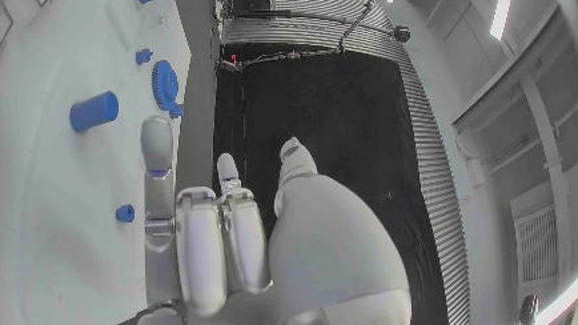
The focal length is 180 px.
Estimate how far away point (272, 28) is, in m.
1.08
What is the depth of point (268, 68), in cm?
102.0
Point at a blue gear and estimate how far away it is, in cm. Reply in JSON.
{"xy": [165, 80], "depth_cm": 20.1}
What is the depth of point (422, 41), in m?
1.69
